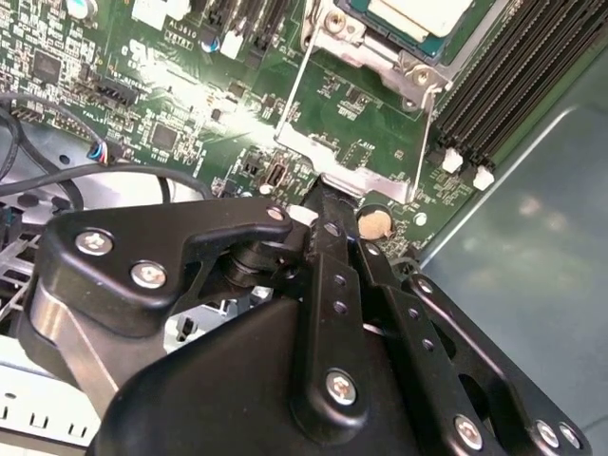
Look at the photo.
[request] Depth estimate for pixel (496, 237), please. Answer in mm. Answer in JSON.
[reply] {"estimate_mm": 195}
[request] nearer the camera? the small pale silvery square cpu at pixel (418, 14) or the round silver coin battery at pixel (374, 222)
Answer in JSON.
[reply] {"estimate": "small pale silvery square cpu"}
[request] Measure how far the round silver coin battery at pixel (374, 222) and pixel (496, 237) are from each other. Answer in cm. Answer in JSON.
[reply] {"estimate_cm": 6.3}
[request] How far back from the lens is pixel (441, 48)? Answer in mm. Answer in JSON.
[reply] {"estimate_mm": 163}
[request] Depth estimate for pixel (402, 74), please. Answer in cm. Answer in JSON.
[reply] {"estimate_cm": 17.0}
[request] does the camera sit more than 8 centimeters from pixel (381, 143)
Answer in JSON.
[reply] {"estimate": true}
